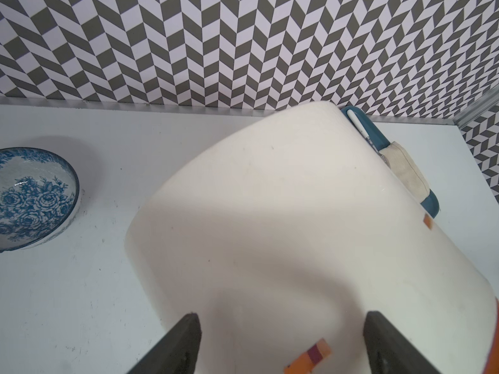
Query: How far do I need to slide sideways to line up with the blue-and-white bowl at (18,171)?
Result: Left: 31.8 cm.
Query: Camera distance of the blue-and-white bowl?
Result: 27.0 cm.
